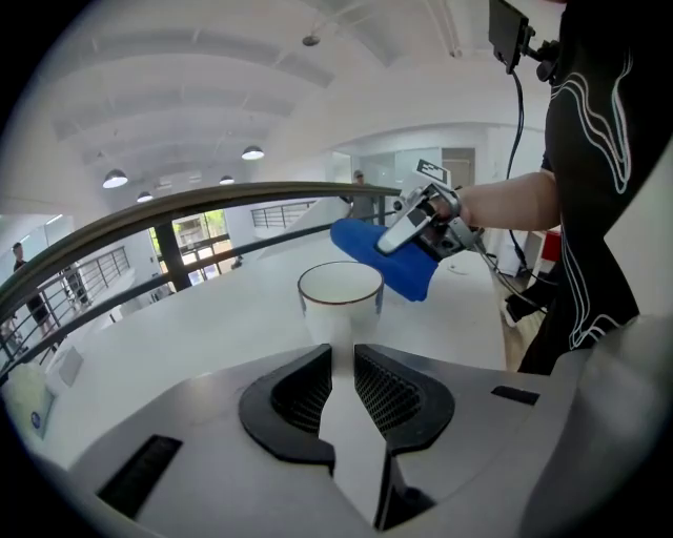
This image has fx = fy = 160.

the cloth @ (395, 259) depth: 185 millimeters.
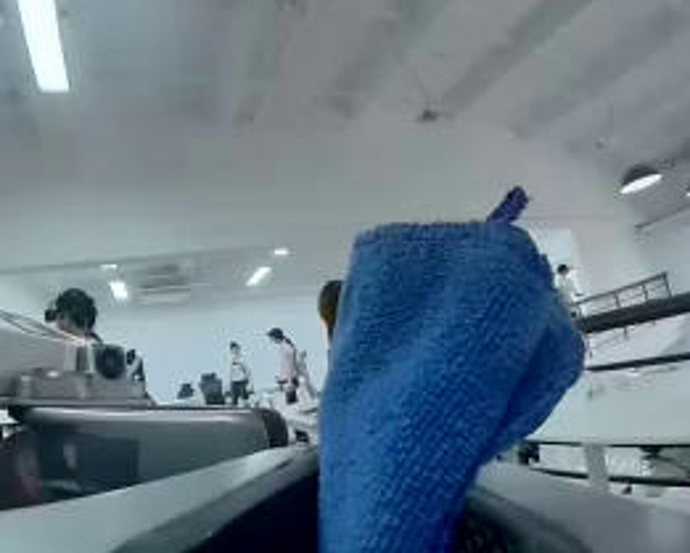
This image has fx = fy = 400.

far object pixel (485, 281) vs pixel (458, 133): Pixel (458, 133).
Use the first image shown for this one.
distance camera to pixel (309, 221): 2408 millimeters.
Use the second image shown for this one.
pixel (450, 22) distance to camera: 3052 millimeters.
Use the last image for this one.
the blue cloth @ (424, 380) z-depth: 80 millimeters.
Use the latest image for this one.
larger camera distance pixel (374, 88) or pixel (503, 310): Pixel (374, 88).
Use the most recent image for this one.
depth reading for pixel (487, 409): 79 millimeters.
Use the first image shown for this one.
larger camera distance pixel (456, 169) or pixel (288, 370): Pixel (456, 169).
